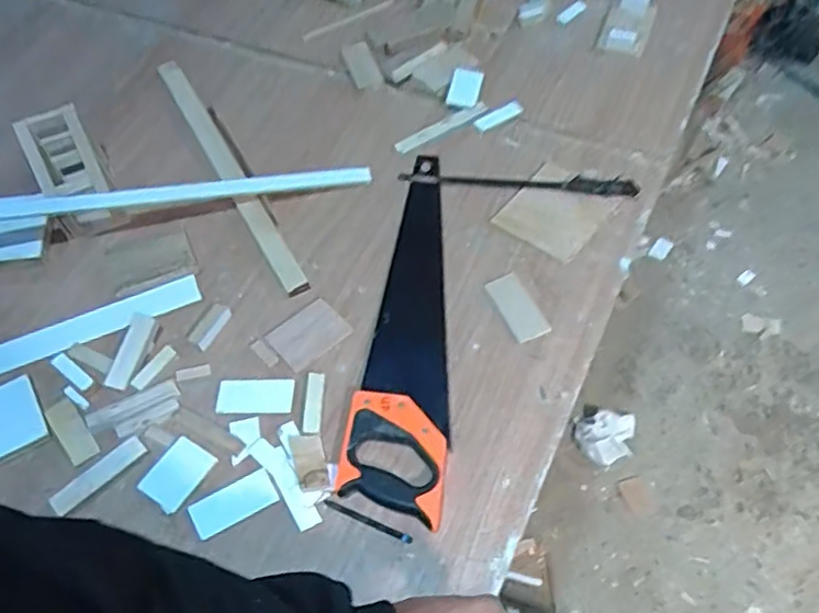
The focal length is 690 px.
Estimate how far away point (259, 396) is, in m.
0.793
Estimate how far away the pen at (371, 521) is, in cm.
72.0
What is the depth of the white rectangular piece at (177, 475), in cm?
75.5
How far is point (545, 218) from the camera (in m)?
0.895
